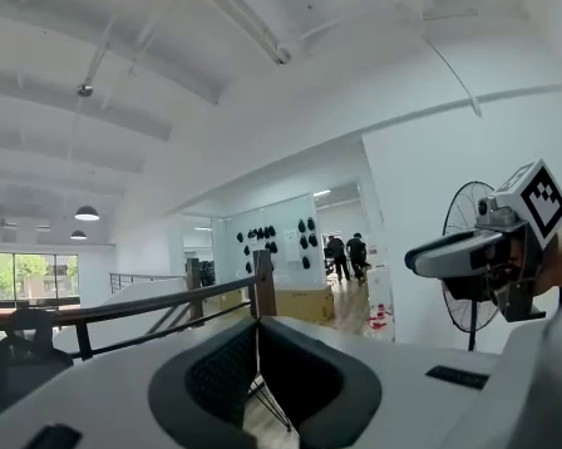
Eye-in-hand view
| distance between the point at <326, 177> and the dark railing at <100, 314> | 3.80 m |
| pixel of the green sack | No green sack in view |
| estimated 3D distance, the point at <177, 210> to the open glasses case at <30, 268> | No open glasses case in view |
